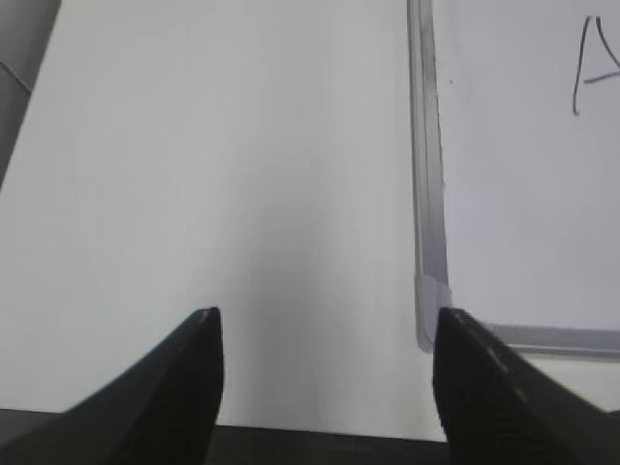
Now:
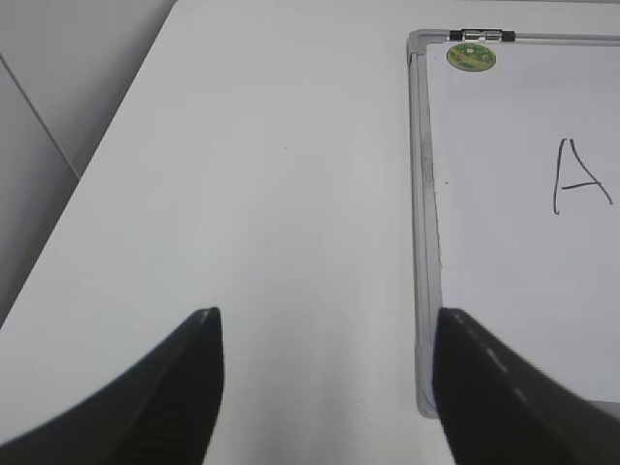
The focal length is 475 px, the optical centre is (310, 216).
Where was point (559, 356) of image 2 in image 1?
[569, 278]
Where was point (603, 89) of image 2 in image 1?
out of view
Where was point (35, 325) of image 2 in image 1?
[2, 272]
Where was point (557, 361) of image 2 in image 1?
[567, 284]
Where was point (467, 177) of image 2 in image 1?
[475, 73]
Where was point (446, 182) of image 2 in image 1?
[450, 81]
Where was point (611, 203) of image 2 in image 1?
out of view
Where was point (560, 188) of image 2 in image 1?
[582, 81]
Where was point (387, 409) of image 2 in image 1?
[385, 343]
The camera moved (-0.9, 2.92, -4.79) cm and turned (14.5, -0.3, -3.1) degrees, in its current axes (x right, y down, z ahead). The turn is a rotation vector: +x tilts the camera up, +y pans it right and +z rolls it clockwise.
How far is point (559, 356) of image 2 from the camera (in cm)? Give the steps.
Same point in image 1: (569, 278)
Lens distortion: small
Corrected for the turn = (569, 278) rotated by (-14.5, 0.3, 3.1) degrees = (584, 423)
Shift in y = 423 - 356 = 67 px
Pixels from centre = 423 - 216 = 207 px
Depth = (focal length × move down - pixels from centre × move ahead) / shift = (475 × 2.92 - 207 × (-4.79)) / 67 = (1387 - (-991.53)) / 67 = 2378.53 / 67 = 35.5 cm
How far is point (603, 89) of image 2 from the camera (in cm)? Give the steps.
Same point in image 1: out of view, so can't triangulate
Depth ≈ 51.8 cm
